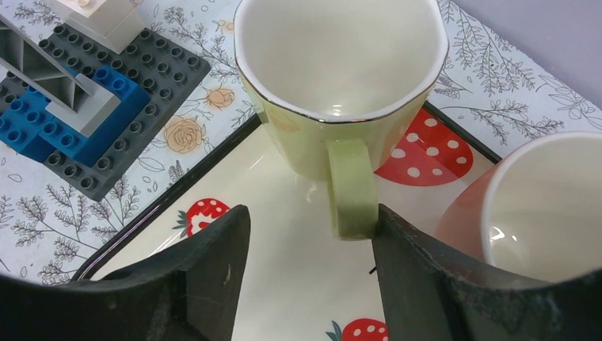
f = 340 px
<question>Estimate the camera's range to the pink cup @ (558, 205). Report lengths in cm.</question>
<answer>15.5cm</answer>
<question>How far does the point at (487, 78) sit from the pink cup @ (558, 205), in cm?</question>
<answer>13.2cm</answer>
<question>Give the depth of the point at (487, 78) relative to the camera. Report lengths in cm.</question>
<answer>25.3cm</answer>
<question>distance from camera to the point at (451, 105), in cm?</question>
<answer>24.7cm</answer>
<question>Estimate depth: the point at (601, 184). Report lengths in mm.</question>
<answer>129mm</answer>
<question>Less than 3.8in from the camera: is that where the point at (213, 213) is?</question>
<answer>no</answer>
